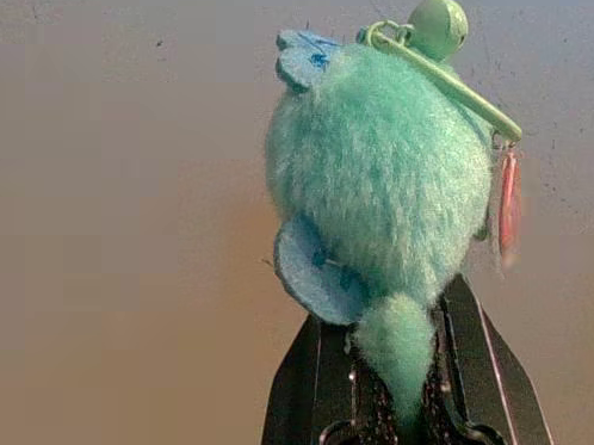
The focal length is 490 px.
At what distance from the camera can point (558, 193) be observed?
11.60 inches

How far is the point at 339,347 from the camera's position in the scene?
7.5 cm

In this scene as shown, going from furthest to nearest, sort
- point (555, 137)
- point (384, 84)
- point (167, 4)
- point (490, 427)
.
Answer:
point (555, 137), point (167, 4), point (384, 84), point (490, 427)

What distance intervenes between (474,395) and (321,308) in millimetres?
26

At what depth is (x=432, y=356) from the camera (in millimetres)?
73

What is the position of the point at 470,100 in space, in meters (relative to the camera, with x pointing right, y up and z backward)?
(0.033, 0.023, -0.090)

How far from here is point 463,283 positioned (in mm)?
83

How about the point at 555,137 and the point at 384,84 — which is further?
the point at 555,137

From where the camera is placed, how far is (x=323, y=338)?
0.247 feet

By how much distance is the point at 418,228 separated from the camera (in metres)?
0.077

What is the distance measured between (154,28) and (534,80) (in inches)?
7.60

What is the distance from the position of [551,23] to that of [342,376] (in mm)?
235

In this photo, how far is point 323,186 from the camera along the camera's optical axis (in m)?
0.080

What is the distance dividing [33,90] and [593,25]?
0.901ft

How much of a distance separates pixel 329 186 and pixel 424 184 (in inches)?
0.61

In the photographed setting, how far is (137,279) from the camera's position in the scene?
1.008ft

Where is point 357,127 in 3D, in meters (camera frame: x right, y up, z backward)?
(0.010, 0.016, -0.082)

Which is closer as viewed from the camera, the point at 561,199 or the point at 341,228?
the point at 341,228

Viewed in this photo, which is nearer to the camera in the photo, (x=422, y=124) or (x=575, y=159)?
(x=422, y=124)

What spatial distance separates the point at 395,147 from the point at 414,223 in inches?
0.52

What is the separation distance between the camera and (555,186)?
292 mm

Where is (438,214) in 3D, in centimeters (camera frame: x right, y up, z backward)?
(2.3, 0.1, -7.8)

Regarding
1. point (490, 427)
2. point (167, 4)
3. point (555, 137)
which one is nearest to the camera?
point (490, 427)
